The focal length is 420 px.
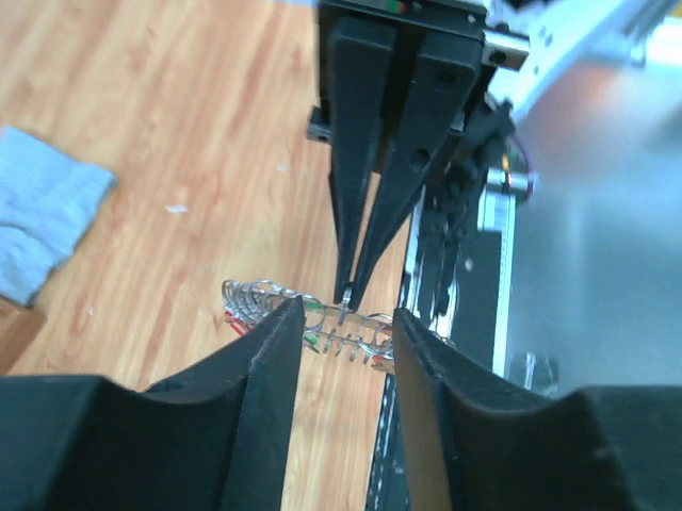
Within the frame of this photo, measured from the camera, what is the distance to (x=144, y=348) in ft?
1.552

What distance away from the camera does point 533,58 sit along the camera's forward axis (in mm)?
389

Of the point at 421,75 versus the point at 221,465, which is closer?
the point at 221,465

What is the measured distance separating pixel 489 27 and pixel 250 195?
1.408 ft

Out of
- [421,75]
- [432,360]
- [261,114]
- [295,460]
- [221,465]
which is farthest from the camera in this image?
[261,114]

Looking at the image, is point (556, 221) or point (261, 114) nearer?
point (556, 221)

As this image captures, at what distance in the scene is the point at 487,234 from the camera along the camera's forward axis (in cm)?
52.8

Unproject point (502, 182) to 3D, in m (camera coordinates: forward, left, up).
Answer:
(0.553, -0.206, 0.102)

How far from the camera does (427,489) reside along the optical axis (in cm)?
8.0

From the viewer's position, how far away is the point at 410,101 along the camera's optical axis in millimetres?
154

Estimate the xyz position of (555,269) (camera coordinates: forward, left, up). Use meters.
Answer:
(0.518, -0.260, -0.013)

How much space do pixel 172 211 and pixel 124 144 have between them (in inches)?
4.96

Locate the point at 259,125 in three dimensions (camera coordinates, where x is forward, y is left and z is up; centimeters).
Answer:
(57.4, 12.2, 18.6)

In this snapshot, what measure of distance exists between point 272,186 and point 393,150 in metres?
0.397

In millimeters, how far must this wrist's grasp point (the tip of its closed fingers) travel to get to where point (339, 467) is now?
355

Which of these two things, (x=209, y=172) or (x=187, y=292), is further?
(x=209, y=172)

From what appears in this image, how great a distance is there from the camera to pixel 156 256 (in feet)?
1.669

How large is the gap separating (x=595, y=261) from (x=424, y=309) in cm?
23.0

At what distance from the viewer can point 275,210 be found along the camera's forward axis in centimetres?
53.3

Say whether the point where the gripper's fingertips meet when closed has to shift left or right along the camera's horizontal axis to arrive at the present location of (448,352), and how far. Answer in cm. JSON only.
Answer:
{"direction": "right", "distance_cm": 2.4}

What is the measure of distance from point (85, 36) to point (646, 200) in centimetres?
83.5

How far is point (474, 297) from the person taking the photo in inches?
19.74

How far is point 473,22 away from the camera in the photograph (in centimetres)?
14.6

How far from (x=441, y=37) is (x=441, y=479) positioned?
5.31 inches

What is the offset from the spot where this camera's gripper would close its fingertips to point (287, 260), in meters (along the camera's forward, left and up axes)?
(0.363, 0.073, 0.017)

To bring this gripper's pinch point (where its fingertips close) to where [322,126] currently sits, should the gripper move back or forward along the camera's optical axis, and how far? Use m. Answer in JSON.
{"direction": "forward", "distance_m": 0.072}

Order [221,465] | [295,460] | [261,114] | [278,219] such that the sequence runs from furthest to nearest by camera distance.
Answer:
[261,114] > [278,219] > [295,460] > [221,465]
